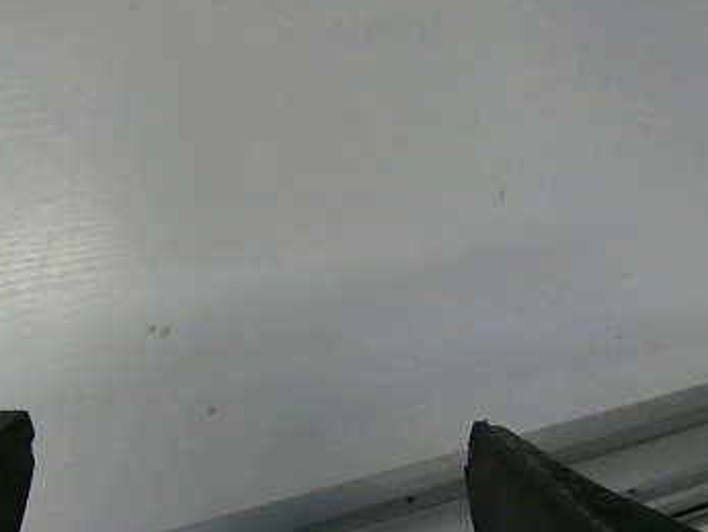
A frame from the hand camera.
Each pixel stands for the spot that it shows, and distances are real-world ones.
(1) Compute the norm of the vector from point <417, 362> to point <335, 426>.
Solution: 1.8 inches.
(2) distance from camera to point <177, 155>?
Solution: 13.1 inches.
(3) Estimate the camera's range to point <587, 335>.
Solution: 15.2 inches.
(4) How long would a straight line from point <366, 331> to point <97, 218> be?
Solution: 4.8 inches.
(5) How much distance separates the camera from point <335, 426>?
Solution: 13.7 inches.
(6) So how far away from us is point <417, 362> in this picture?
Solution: 14.2 inches.
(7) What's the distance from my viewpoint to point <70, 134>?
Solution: 12.6 inches.
